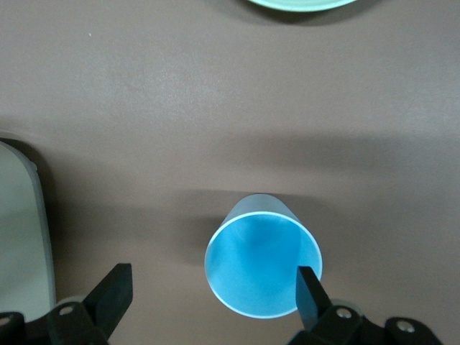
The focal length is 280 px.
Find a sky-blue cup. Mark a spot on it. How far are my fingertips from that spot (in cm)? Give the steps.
Where the fingertips would meet: at (214, 280), depth ≈ 16.4 cm
Sky-blue cup: at (256, 251), depth ≈ 25.7 cm
Ahead = object depth − fingertip depth = 25.7 − 16.4 = 9.3 cm
Right of the fingertips ≈ 3.2 cm
Down from the fingertips ≈ 0.8 cm
Total distance = √(ahead² + right² + down²) = √(9.3² + 3.2² + 0.8²) = 9.9 cm
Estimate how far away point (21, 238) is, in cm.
23.3
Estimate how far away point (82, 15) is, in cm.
23.7
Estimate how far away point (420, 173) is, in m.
0.24
